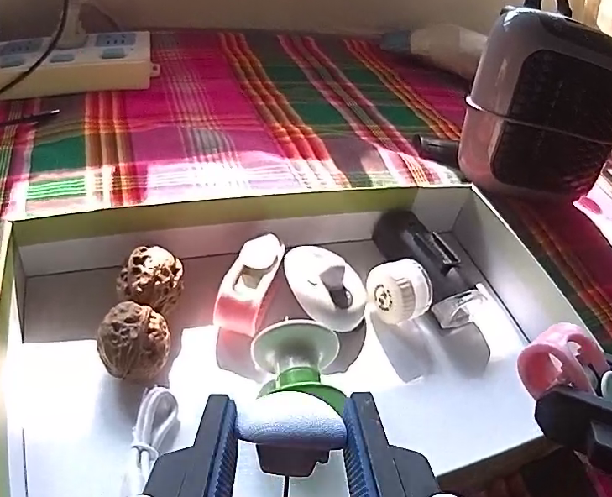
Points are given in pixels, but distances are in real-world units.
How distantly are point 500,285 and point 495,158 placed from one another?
0.328 ft

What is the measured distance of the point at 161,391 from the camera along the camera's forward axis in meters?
0.18

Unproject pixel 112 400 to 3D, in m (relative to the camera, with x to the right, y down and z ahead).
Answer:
(-0.074, 0.058, 0.183)

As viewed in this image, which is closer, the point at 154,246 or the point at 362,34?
the point at 154,246

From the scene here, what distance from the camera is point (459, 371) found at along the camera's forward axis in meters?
0.23

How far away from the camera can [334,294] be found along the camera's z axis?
0.724 feet

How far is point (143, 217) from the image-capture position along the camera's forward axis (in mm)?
222

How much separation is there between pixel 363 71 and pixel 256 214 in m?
0.30

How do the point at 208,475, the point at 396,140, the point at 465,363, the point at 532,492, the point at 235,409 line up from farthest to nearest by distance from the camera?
the point at 396,140, the point at 465,363, the point at 532,492, the point at 235,409, the point at 208,475

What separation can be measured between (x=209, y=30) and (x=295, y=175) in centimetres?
27.4

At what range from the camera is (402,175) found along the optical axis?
34.6 cm

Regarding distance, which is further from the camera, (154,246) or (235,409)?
(154,246)

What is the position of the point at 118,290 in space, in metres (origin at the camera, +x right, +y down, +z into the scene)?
(-0.077, 0.017, 0.203)

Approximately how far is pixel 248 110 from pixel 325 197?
161 millimetres

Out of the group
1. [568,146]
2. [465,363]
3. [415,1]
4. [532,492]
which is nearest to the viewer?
[532,492]

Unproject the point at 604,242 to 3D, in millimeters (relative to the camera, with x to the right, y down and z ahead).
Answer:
(224, -7, 342)

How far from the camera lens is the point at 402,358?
226mm

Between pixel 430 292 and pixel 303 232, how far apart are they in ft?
0.23

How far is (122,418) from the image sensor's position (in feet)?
0.58

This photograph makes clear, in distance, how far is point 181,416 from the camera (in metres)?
0.18

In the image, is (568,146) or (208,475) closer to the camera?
(208,475)

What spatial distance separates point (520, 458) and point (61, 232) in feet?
0.70

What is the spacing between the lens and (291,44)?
0.51m
